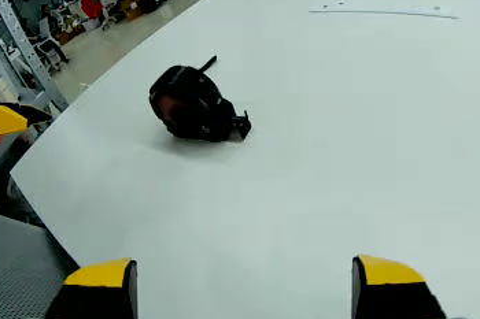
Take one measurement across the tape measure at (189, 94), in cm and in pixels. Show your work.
Real size ≈ 9.8 cm
Endpoints: (174, 66), (216, 141)
Apparent size = √((216 - 174)² + (141 - 66)²) = 86 px
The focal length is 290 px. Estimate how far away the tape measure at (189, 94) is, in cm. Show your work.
Depth = focal length · real size / apparent size = 290 · 9.8 / 86 = 33.0 cm
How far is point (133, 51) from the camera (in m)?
0.700
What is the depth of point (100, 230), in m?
0.281
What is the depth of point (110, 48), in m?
3.393
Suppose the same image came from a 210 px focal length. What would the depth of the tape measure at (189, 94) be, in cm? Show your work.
Depth = focal length · real size / apparent size = 210 · 9.8 / 86 = 23.9 cm
